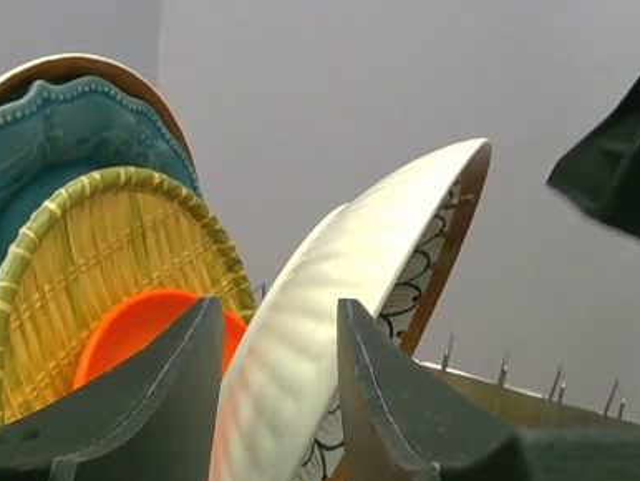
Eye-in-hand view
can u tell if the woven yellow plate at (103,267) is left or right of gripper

Left.

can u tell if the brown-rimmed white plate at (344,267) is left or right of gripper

Right.

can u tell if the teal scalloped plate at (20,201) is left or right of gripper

Left.

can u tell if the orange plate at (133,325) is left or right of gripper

Left.

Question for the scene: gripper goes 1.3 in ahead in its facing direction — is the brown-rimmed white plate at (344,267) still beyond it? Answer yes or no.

No.

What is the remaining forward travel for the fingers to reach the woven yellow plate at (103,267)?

Around 0.085 m.

